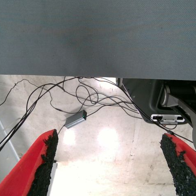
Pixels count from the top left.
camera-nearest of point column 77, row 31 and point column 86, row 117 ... Point column 77, row 31.
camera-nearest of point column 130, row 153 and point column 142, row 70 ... Point column 142, row 70.
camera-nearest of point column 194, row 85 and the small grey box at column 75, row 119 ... Point column 194, row 85.
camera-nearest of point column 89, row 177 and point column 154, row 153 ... Point column 154, row 153.
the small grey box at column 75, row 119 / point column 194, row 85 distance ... 3 feet.
